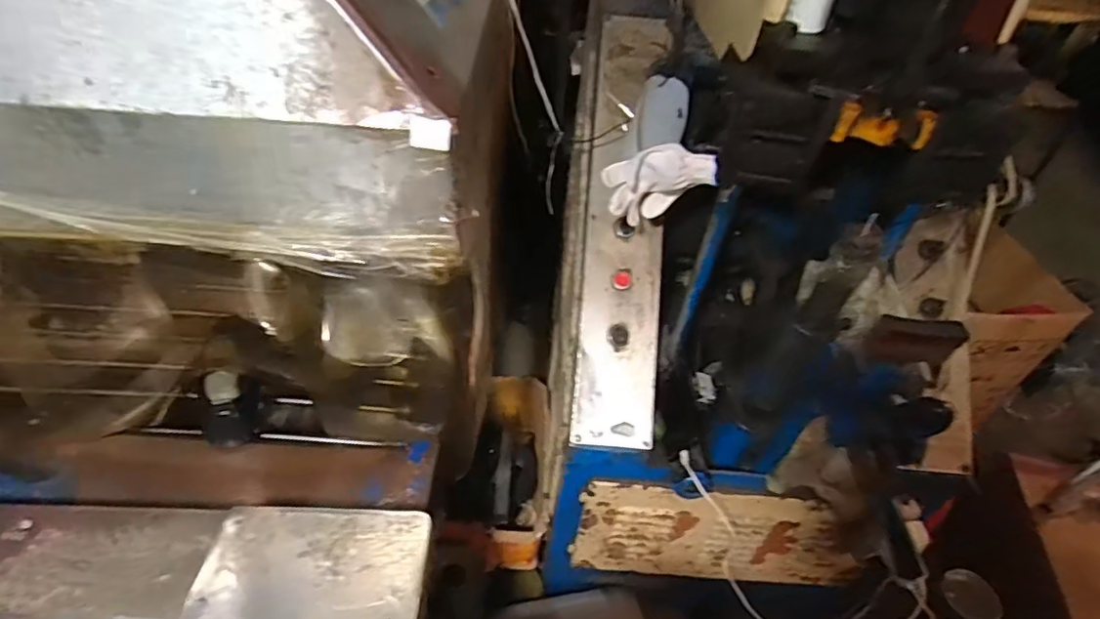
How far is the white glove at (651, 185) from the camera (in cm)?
81.2
